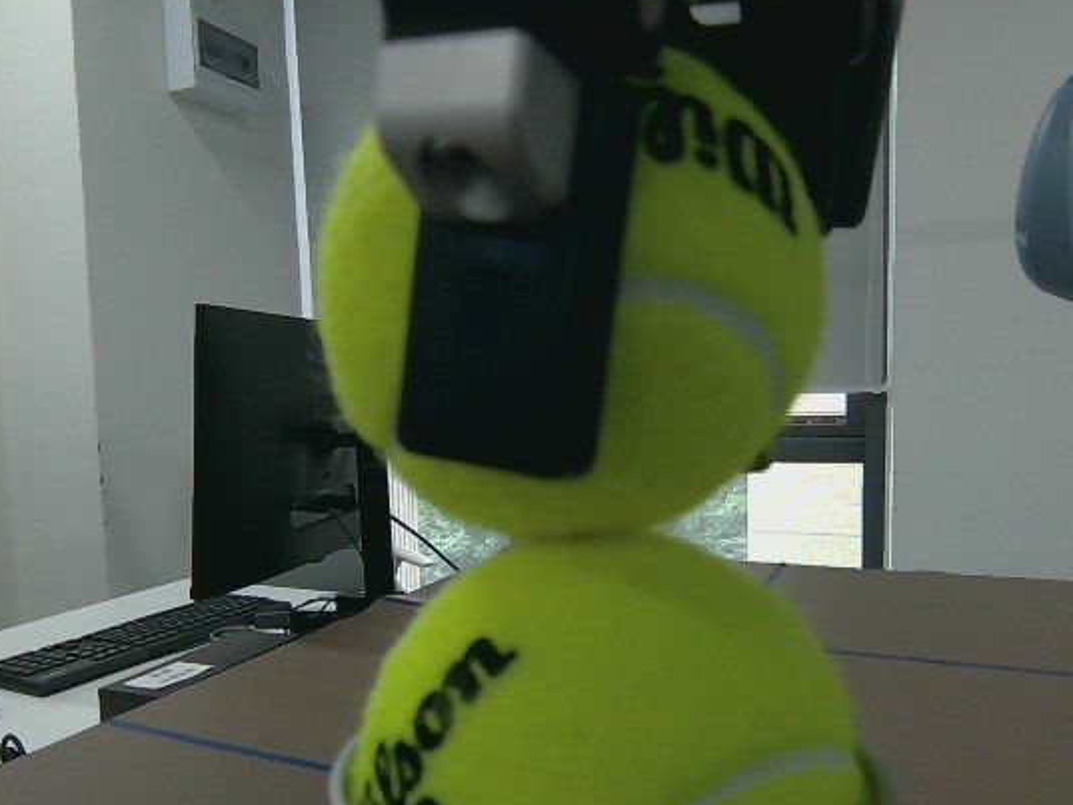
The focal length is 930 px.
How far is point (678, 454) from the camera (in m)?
0.142
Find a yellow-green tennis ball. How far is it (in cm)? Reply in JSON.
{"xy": [606, 722], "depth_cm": 13.6}
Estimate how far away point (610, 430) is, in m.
0.138
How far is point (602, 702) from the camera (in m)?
0.137
